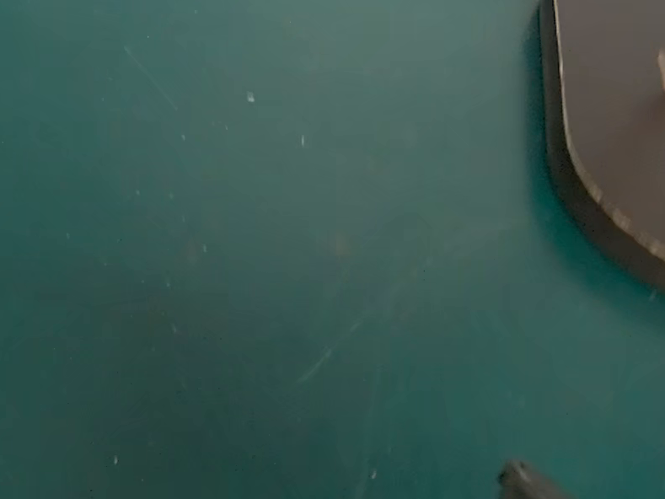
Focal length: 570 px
> Between the surface at column 175, row 491 and the surface at column 103, row 49, how much farther out is the latter?
8.8 cm
> Distance to the surface at column 415, row 2 exceeds distance to the surface at column 607, row 453 by how much?
10.8 cm
> The surface at column 441, row 255 and the surface at column 399, row 52: which of them is farther from the lens?
the surface at column 399, row 52
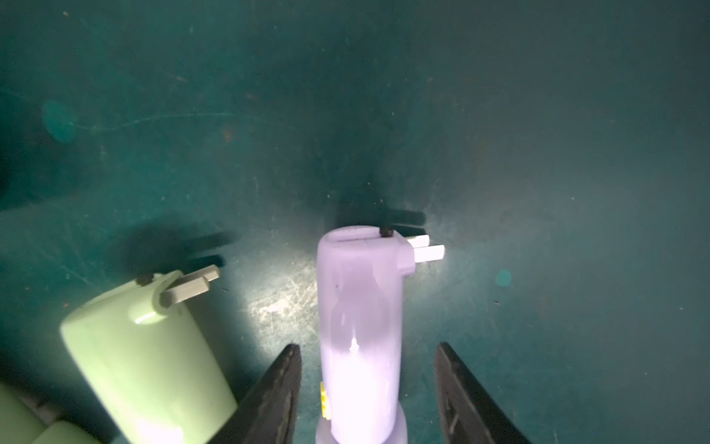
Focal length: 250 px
> The surface at column 414, row 352 and the surface at column 235, row 179: which of them is farther from the lens?
the surface at column 414, row 352
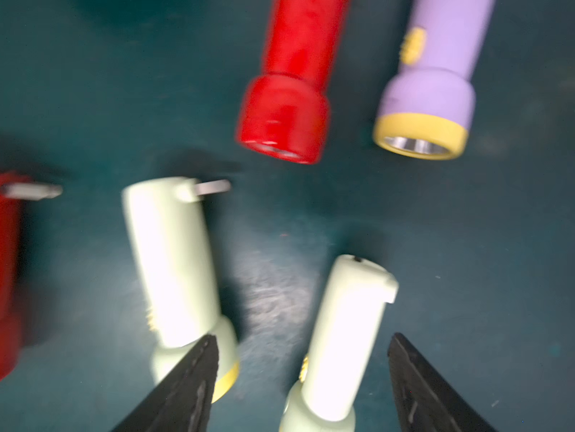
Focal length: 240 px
> The surface at column 387, row 419 and the surface at column 544, row 119: which of them is farther from the lens?
the surface at column 387, row 419
